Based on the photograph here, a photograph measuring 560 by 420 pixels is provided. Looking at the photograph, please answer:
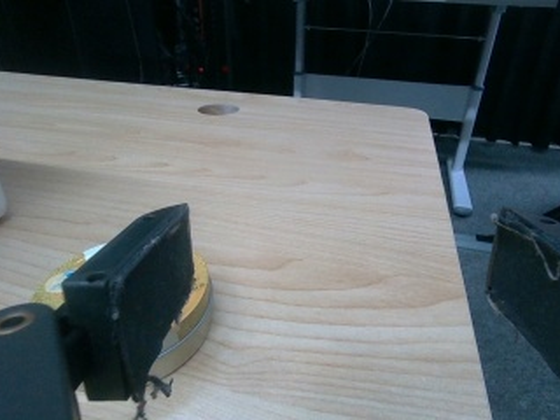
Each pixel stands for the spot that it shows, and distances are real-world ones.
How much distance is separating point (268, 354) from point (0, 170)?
0.926ft

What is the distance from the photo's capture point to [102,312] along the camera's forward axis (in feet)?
0.214

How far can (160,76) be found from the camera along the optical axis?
1880mm

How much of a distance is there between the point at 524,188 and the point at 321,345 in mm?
1731

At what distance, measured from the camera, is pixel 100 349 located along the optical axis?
0.067m

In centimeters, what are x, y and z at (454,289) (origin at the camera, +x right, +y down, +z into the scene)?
(9.4, 4.3, 19.9)

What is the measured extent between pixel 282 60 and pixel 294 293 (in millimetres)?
1798

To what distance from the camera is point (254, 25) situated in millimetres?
1771

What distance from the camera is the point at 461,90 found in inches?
55.04

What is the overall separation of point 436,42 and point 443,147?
487mm

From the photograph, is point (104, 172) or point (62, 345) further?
point (104, 172)

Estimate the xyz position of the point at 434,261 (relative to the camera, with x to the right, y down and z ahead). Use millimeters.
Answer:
(91, 30, 219)

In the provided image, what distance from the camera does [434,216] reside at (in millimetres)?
263

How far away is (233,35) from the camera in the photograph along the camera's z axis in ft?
5.946

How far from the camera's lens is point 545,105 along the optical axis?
1.738 meters

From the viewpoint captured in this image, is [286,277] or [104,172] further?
[104,172]

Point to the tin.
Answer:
(189,307)

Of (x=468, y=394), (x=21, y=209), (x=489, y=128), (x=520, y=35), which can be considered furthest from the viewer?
(x=489, y=128)
